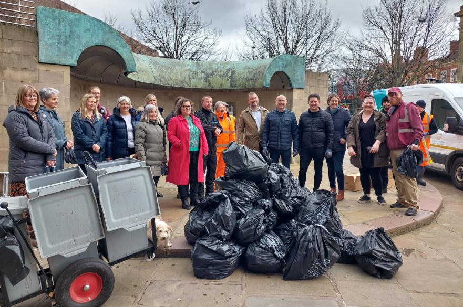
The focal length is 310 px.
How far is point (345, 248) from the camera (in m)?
3.30
